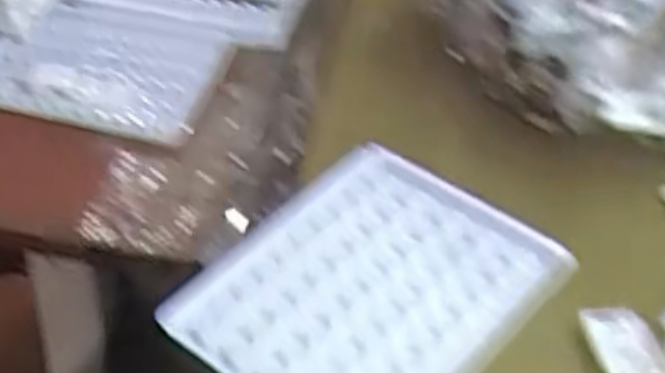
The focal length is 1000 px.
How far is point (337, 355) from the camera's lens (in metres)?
0.354

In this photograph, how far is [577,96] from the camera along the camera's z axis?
0.397 meters

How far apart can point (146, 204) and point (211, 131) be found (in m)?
0.063

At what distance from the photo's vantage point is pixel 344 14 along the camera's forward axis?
1.689ft

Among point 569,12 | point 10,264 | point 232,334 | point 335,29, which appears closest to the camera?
point 232,334

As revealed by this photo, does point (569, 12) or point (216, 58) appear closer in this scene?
point (569, 12)

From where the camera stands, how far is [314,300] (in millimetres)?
373

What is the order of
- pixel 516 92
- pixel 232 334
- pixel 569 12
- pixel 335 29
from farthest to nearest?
pixel 335 29 > pixel 516 92 > pixel 569 12 > pixel 232 334

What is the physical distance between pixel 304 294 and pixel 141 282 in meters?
0.322

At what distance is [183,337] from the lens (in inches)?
13.97

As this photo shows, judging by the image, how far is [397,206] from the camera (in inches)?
16.13

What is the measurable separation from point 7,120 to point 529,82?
0.262 meters

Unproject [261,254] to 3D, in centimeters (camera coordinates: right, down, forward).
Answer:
(-2.7, 2.6, 38.5)

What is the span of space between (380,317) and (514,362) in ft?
0.159

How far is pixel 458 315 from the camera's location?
0.376 m

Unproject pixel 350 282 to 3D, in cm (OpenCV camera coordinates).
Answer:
(0.6, 3.6, 38.1)

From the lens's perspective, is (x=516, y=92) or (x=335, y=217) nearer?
(x=335, y=217)

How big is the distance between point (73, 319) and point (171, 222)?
0.574 feet

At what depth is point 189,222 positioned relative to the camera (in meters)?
0.455

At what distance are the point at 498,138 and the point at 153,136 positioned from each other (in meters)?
0.169

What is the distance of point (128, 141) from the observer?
1.637 ft

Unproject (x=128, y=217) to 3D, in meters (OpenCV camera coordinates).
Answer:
(-0.094, 0.015, 0.455)

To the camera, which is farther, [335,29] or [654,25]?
[335,29]
